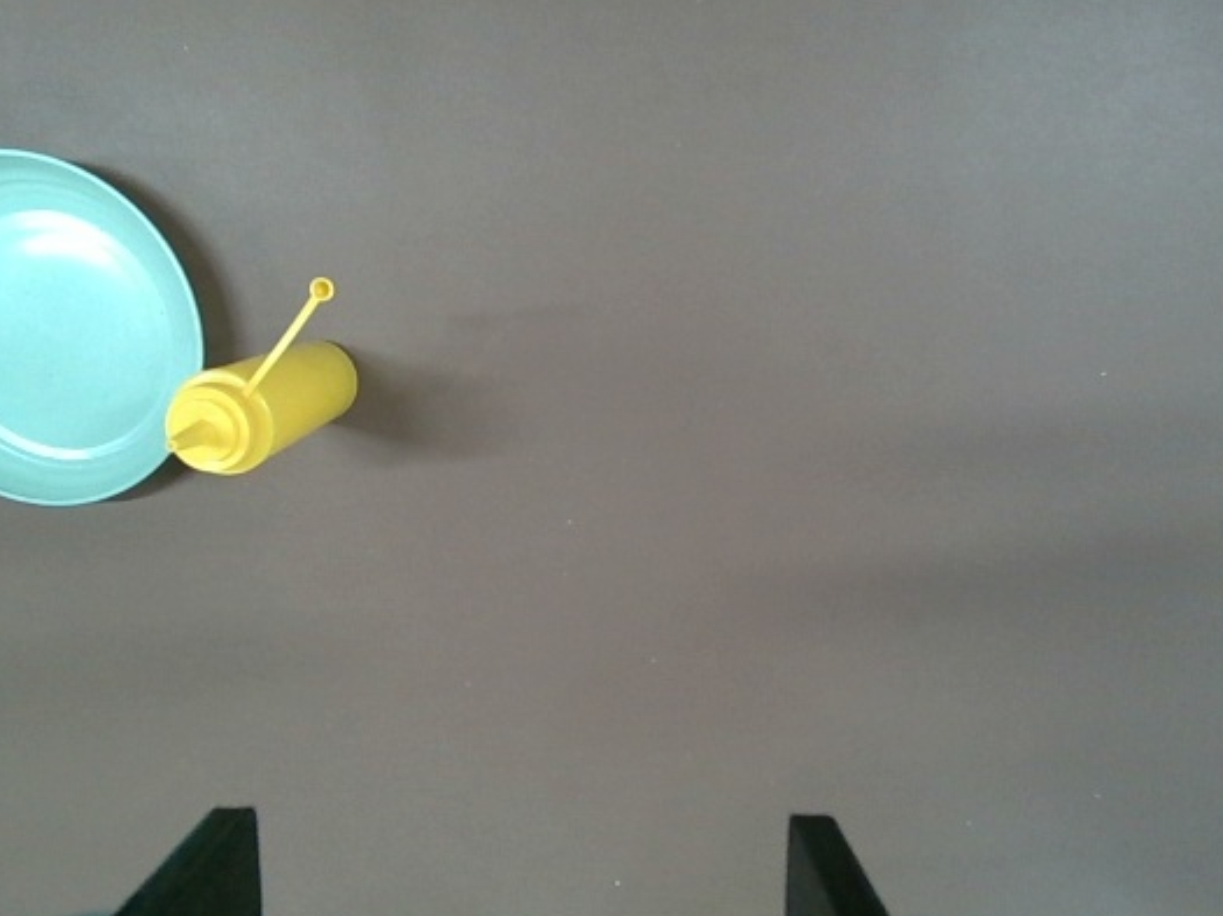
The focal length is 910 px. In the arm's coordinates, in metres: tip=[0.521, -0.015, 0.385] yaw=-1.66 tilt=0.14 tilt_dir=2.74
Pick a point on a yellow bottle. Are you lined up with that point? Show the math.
Yellow bottle: pixel (245, 409)
Spot straight below the gripper: (592, 447)
Error right in the picture ≈ -0.147 m
Error up in the picture ≈ 0.045 m
Picture right, in the arm's axes = (cos(yaw), sin(yaw)) = (cos(-1.66), sin(-1.66)) = (-0.089, -0.996)
Picture up, in the arm's axes = (-sin(yaw), cos(yaw)) = (0.996, -0.089)
Move = error right × picture right + error up × picture up = -0.147 × (-0.089, -0.996) + 0.045 × (0.996, -0.089) = (0.058, 0.142) m
Goal = tip + move = (0.521, -0.015) + (0.058, 0.142) = (0.579, 0.127) m
Distance to move = √(0.058² + 0.142²) = 0.153 m
Lined up (within 0.02 m)? 0.153 ≥ 0.02, so no
